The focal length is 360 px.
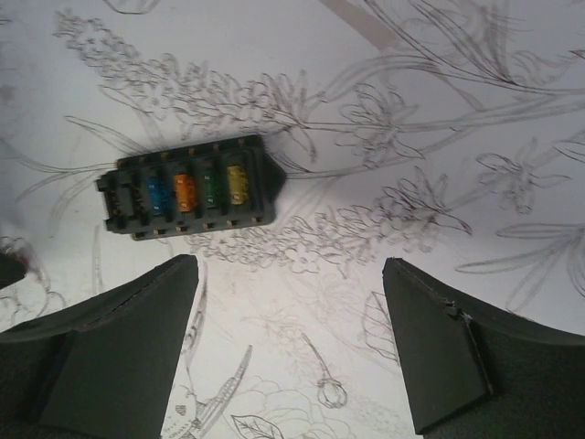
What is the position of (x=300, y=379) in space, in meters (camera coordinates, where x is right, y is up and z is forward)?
(0.003, -0.104, 0.236)

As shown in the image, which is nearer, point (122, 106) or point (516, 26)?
point (516, 26)

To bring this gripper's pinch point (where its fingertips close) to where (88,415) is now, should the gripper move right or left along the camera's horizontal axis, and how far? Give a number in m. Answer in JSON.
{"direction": "left", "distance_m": 0.038}

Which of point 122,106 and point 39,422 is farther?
point 122,106

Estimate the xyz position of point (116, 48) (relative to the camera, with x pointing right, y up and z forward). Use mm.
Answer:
(-109, 105, 216)

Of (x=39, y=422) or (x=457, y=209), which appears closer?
(x=39, y=422)

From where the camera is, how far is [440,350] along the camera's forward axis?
0.309ft

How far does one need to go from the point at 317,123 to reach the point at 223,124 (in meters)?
0.056

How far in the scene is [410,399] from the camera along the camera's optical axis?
0.117m

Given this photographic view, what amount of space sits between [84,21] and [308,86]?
14.4 cm

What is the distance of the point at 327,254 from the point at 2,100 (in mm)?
237

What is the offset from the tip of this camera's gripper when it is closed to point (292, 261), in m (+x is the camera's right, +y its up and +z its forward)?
(0.004, -0.006, 0.072)

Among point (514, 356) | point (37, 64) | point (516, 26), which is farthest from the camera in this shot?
point (37, 64)

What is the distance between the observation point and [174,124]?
21.8 centimetres

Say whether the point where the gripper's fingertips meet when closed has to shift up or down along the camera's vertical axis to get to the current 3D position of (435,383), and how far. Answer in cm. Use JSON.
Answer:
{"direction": "down", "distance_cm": 2.6}

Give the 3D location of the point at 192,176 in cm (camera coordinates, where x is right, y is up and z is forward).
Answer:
(-5.5, 2.4, 19.2)

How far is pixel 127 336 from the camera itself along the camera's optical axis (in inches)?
3.48

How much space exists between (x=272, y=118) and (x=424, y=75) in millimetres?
86

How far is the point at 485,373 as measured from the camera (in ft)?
0.235

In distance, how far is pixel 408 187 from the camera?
0.661ft

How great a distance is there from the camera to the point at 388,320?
218 millimetres

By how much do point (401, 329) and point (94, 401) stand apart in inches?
3.77

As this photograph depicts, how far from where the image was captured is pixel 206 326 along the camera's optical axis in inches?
9.47

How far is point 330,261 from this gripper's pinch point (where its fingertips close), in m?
0.074

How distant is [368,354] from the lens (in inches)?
8.82

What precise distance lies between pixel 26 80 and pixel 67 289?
14.2cm

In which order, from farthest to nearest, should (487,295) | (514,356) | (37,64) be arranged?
(37,64), (487,295), (514,356)
